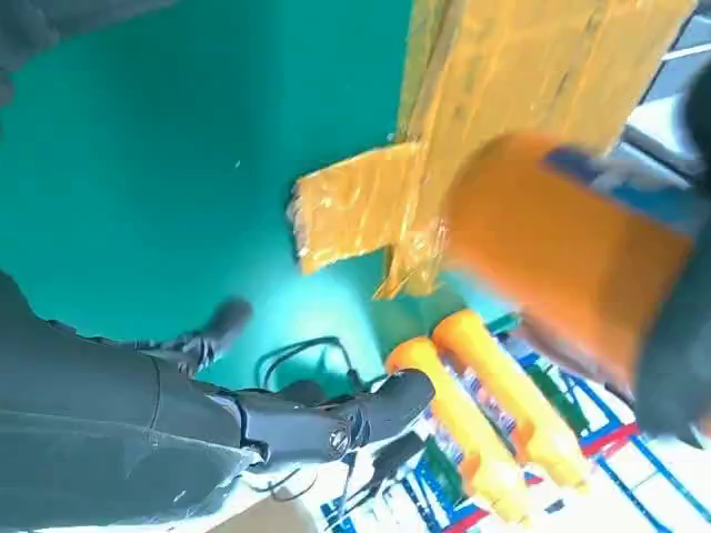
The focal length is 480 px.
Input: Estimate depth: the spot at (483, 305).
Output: 887 mm.
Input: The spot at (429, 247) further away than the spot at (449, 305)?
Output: Nope.
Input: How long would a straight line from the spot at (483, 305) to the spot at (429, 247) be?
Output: 305 mm.
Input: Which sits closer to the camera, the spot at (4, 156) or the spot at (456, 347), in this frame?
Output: The spot at (4, 156).
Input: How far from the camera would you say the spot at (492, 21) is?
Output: 420 mm.
